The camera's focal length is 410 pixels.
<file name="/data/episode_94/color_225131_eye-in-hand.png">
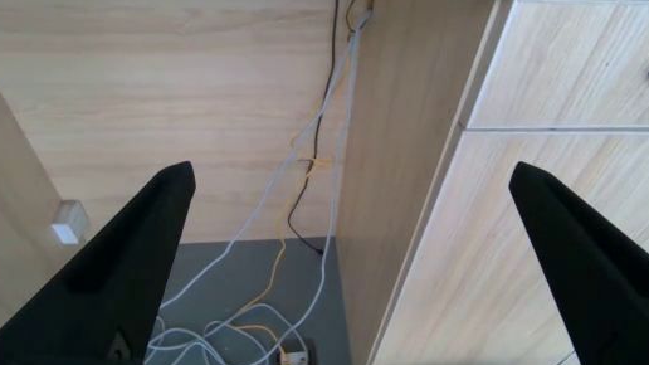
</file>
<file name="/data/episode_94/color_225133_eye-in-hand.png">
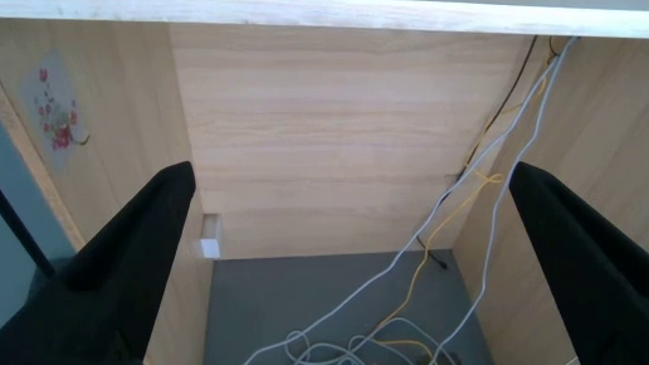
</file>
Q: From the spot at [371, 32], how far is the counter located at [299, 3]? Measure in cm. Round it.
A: 57 centimetres.
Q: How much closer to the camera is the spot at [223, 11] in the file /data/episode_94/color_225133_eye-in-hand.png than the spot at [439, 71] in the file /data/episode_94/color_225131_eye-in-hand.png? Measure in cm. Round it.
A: 21 centimetres.
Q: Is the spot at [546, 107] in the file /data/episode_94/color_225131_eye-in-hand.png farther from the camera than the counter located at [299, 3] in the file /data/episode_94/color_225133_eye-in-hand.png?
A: Yes.
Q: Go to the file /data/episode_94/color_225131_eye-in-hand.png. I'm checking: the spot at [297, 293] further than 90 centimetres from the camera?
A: Yes.
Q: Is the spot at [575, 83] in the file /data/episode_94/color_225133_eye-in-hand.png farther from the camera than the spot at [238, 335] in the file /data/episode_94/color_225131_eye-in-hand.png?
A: No.
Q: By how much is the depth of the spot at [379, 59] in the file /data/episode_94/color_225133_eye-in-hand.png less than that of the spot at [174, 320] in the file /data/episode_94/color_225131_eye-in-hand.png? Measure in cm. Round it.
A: 27 centimetres.
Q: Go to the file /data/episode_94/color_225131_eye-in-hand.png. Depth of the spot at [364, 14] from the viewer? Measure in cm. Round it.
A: 77 centimetres.
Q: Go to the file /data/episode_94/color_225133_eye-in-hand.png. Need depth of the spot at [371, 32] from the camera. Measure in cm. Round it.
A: 77 centimetres.
